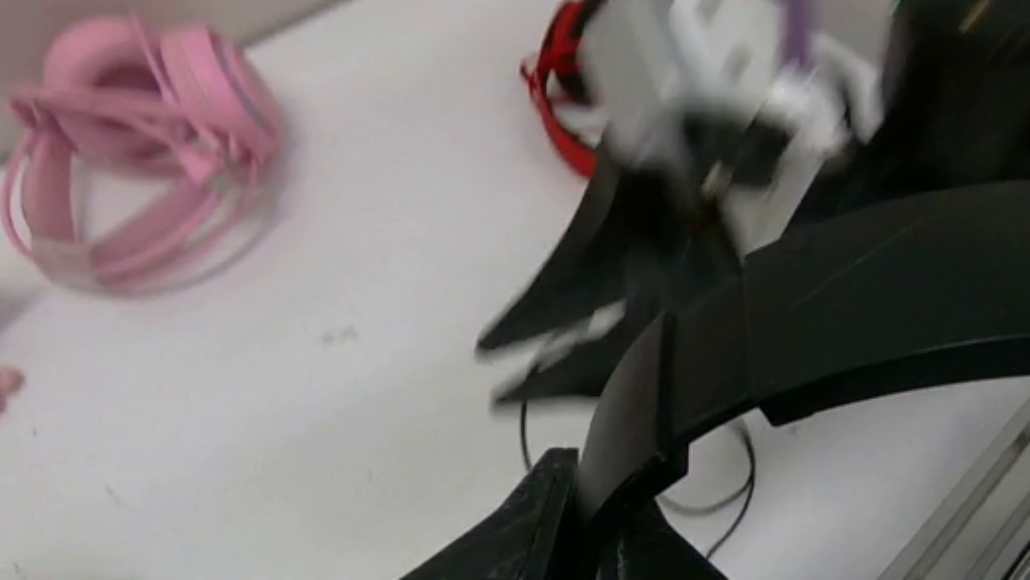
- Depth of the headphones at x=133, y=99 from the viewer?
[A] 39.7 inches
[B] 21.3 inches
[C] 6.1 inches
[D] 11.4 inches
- B
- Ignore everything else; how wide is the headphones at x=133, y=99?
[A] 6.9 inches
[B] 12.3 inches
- A
